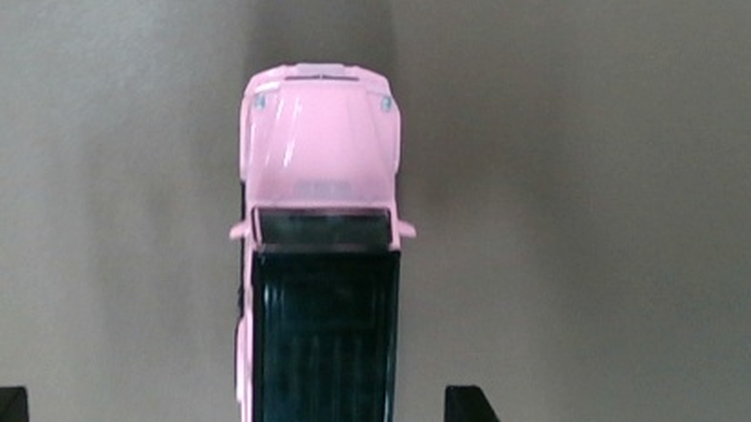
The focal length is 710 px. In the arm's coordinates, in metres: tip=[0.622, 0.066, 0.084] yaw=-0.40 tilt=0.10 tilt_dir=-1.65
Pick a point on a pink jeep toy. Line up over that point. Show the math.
Pink jeep toy: pixel (322, 231)
Where the gripper would land: (241, 342)
Gap right in the picture ≈ 0.022 m
Gap up in the picture ≈ 0.030 m
Picture right, in the arm's axes = (cos(yaw), sin(yaw)) = (cos(-0.40), sin(-0.40)) = (0.921, -0.389)
Picture up, in the arm's axes = (-sin(yaw), cos(yaw)) = (0.389, 0.921)
Move = gap right × picture right + gap up × picture up = 0.022 × (0.921, -0.389) + 0.030 × (0.389, 0.921) = (0.032, 0.019) m
New position = tip + move = (0.622, 0.066) + (0.032, 0.019) = (0.654, 0.085) m
Distance to move = √(0.032² + 0.019²) = 0.037 m
Lined up already (within 0.02 m)? 0.037 ≥ 0.02, so no
